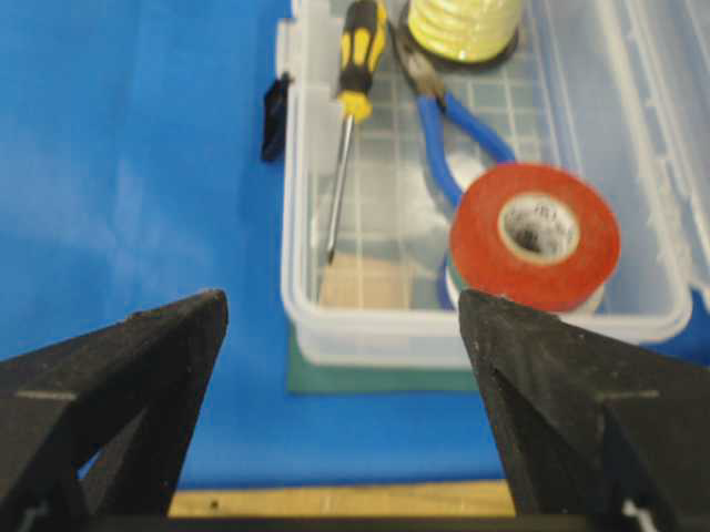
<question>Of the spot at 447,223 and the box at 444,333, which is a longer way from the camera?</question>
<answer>The spot at 447,223.</answer>
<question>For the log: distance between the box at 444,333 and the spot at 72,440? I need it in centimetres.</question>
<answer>23.2 cm.</answer>
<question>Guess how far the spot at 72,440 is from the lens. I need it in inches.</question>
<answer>3.4 in.</answer>
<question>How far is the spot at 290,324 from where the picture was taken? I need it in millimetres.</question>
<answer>377 mm.</answer>
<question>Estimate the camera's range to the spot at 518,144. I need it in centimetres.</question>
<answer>44.4 cm.</answer>
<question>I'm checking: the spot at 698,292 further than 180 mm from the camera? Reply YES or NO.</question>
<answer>YES.</answer>
